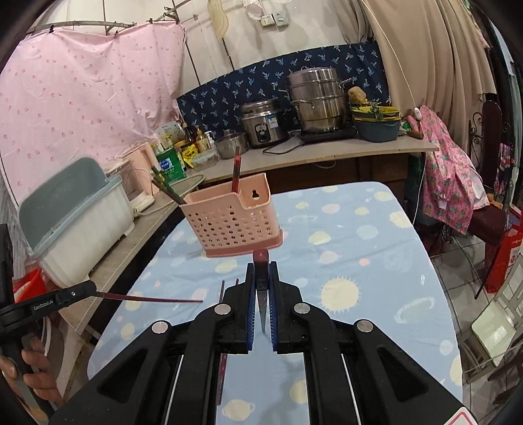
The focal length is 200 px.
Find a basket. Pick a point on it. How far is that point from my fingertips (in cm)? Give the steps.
Where the fingertips would meet: at (264, 275), depth ≈ 12.9 cm
Basket: at (229, 223), depth ≈ 40.6 cm
Ahead = object depth − fingertip depth = 40.6 − 12.9 = 27.7 cm
Right of the fingertips ≈ -6.8 cm
Down from the fingertips ≈ -2.9 cm
Total distance = √(ahead² + right² + down²) = √(27.7² + (-6.8)² + (-2.9)²) = 28.7 cm
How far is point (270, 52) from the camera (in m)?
1.03
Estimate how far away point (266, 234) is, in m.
0.42
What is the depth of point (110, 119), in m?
0.71
